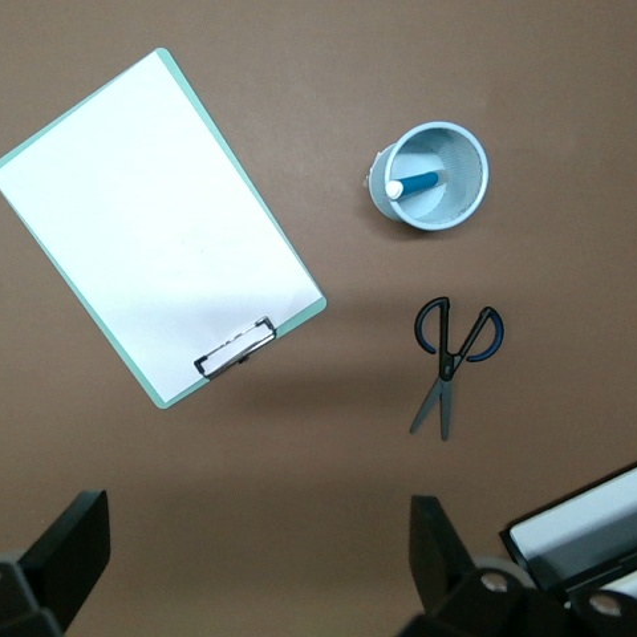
Operator: Should the jaws be shifted right to match up with the white clipboard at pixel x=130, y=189?
Options: Yes | No
Robot: No
Operator: How far forward is the white clipboard, measured from the fingertips along where the gripper points?
Options: 38 centimetres | 19 centimetres | 78 centimetres | 159 centimetres
Robot: 38 centimetres
